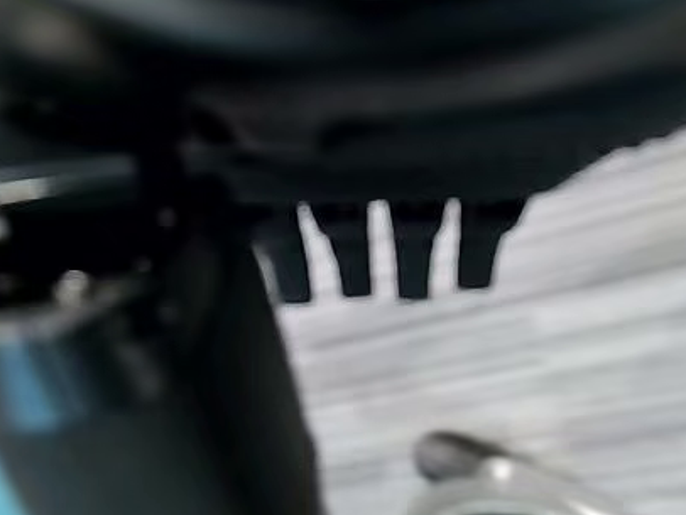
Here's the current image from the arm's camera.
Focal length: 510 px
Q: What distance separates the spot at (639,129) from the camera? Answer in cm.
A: I'd estimate 6.1 cm.
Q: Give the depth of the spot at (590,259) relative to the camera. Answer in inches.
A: The depth is 22.9 in.
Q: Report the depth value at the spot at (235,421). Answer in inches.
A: Looks like 2.5 in.
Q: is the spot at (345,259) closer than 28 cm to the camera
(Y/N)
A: Y
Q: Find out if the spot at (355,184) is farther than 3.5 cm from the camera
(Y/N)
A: Y
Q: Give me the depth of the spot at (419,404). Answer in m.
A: Roughly 0.625 m from the viewpoint.
